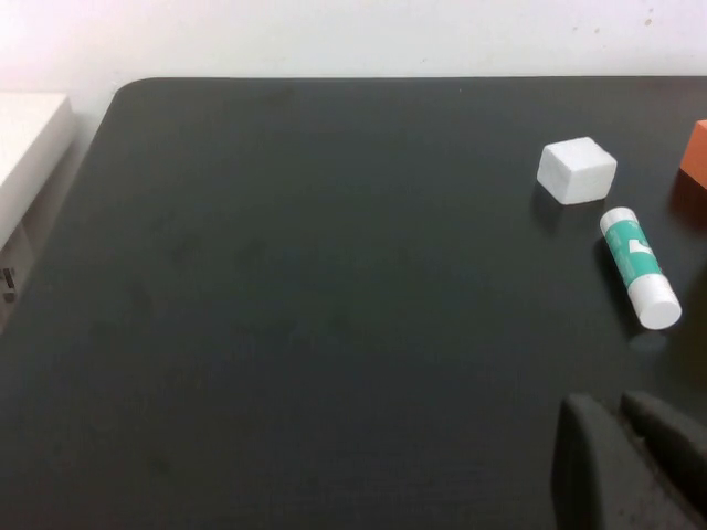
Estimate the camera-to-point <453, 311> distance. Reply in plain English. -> In this image, the depth of point <453, 311> is roughly 365 millimetres.
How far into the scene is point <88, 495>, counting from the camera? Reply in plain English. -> Point <88, 495> lies at roughly 273 millimetres from the camera.
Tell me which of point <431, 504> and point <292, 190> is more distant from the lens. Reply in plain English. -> Between point <292, 190> and point <431, 504>, the one that lies farther from the camera is point <292, 190>.
